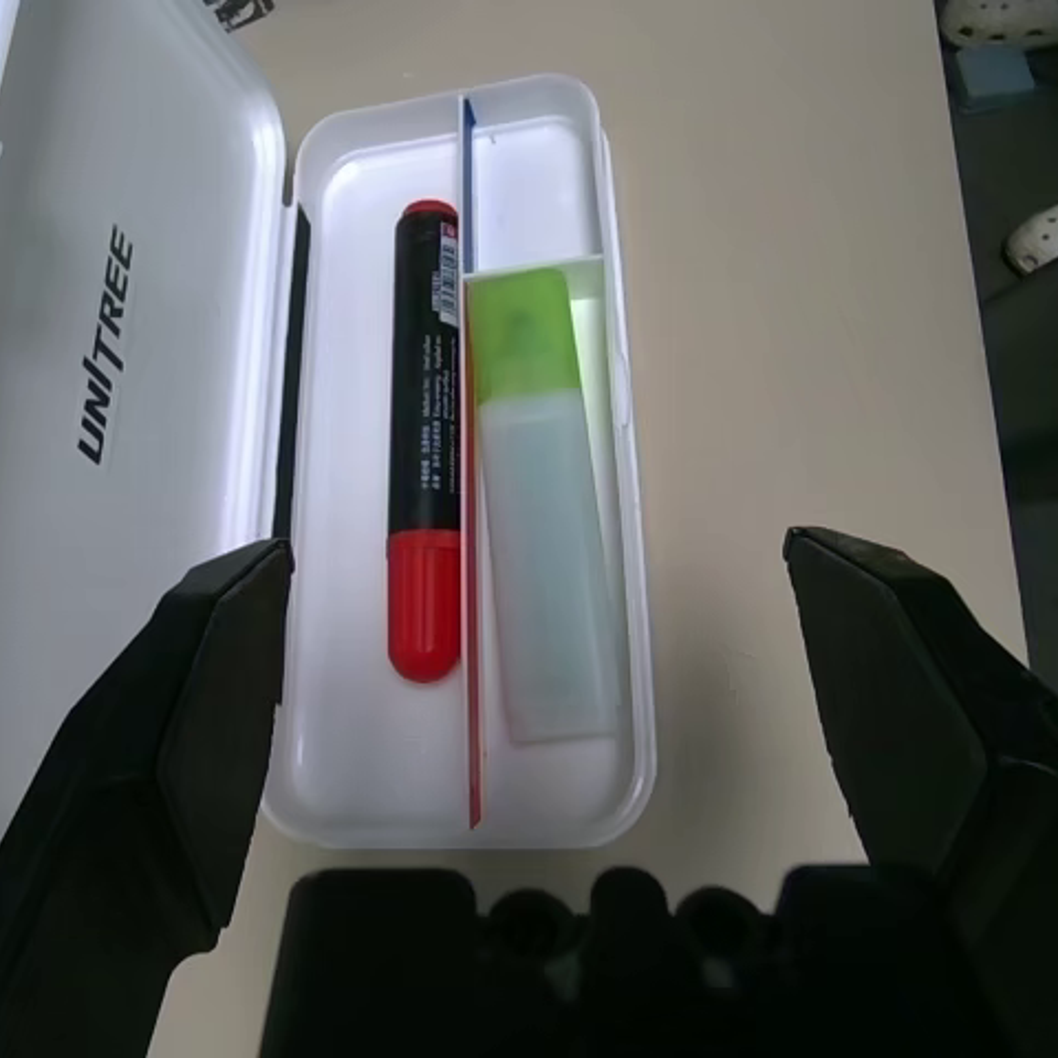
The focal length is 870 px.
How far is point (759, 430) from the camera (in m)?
0.20
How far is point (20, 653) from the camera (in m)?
0.14
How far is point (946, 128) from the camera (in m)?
0.22
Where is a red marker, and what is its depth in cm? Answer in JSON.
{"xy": [422, 549], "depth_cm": 19.4}
